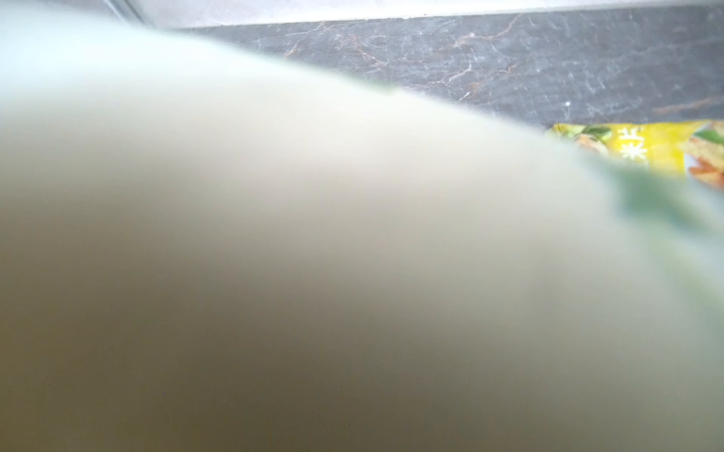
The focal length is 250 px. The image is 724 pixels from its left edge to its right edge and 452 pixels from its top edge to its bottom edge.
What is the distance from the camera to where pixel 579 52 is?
32.2 cm

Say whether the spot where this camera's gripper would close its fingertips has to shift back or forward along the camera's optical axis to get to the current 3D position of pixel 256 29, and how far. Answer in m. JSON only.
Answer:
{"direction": "forward", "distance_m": 0.376}

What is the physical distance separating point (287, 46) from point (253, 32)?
0.091 metres

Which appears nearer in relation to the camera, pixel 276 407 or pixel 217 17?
pixel 276 407

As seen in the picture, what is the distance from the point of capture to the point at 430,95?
1.114ft

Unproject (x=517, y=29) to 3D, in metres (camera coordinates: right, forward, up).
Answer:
(0.240, 0.354, 0.257)

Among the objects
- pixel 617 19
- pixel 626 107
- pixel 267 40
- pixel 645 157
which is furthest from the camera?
pixel 267 40

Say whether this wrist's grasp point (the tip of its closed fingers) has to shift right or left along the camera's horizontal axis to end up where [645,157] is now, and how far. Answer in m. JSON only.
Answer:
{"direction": "right", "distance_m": 0.256}

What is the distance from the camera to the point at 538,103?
306 mm

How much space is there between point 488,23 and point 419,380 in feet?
1.579

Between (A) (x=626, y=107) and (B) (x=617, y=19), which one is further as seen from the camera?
(B) (x=617, y=19)

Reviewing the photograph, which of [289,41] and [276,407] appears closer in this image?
[276,407]

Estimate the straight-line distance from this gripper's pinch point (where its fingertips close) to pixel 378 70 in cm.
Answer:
39.0

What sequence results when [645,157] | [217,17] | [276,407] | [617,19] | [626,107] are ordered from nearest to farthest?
[276,407] → [645,157] → [626,107] → [617,19] → [217,17]

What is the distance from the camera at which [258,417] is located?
0.143 ft

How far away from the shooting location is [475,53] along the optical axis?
13.90 inches

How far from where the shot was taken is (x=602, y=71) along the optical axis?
0.306 meters

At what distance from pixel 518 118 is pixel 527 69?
7.7 centimetres

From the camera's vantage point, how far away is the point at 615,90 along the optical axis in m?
0.294

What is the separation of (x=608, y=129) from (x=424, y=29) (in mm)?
278

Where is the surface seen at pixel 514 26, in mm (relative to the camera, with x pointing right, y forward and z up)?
(237, 357, 264)

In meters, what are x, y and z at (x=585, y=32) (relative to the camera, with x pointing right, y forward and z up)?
(0.314, 0.332, 0.237)

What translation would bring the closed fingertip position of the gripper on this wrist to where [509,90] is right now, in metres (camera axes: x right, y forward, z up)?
(0.207, 0.226, 0.211)

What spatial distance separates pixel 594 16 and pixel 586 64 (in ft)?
0.277

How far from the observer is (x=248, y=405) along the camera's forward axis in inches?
1.74

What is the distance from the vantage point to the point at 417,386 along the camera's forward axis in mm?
50

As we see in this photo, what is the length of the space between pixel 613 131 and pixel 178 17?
2.458ft
